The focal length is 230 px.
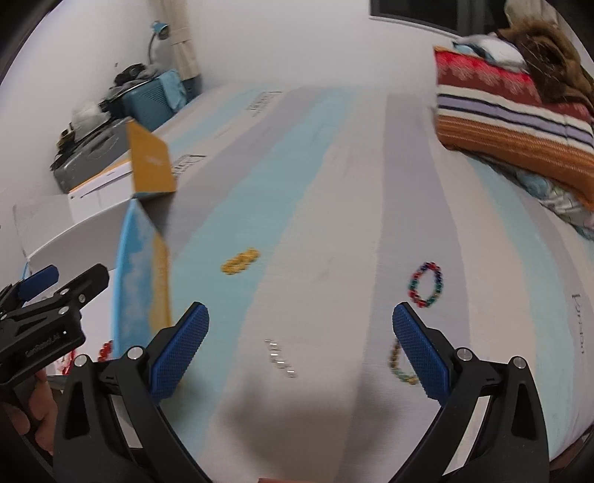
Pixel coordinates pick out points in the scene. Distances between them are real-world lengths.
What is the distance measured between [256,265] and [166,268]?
0.149 meters

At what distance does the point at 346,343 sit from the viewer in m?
0.244

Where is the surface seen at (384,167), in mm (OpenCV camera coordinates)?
(195, -179, 503)

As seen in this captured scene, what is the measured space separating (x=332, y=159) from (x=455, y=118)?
1.494 feet

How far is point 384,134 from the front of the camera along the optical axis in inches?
24.80

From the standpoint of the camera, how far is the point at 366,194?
0.429 meters

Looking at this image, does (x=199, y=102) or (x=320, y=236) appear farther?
(x=199, y=102)

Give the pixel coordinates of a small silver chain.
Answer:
(280, 363)

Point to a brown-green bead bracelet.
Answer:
(401, 362)

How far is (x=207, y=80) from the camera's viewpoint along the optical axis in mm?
1028

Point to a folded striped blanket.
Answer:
(512, 122)

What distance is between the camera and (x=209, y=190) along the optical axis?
455mm

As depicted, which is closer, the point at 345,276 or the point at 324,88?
the point at 345,276

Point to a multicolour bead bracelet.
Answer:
[427,284]

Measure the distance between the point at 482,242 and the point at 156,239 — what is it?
22.04 inches

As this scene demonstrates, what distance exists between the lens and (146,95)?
752 mm

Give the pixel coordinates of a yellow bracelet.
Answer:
(241, 261)

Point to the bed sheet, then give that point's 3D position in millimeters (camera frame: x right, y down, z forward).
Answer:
[334, 185], at (63, -113, 449)

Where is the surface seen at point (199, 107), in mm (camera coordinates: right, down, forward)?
(-506, -656, 889)

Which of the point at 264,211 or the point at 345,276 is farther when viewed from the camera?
the point at 264,211

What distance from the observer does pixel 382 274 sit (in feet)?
0.992

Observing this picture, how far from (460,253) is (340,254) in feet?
0.682

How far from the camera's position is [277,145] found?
1.922ft
